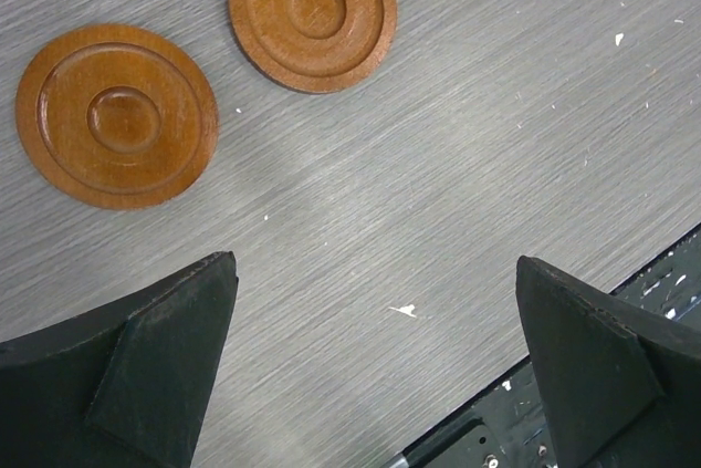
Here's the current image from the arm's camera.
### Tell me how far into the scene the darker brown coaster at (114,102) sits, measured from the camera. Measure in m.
0.285 m

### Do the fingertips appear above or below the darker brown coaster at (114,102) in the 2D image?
Below

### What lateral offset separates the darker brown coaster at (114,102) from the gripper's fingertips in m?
Left 0.158 m

